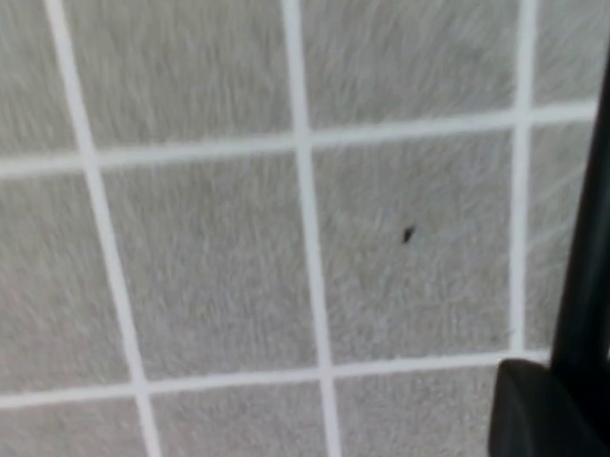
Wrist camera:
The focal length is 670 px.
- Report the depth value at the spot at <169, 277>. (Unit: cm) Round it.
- 12 centimeters.
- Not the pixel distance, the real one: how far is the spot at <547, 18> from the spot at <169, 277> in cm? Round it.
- 8 centimeters.
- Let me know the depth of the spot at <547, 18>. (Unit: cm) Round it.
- 11 centimeters.
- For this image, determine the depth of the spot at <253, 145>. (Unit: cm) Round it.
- 12 centimeters.
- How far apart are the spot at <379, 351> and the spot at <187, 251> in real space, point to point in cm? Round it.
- 4 centimeters.
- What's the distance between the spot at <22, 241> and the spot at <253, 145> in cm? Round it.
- 4 centimeters.
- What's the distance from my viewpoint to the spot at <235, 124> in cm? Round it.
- 12 centimeters.
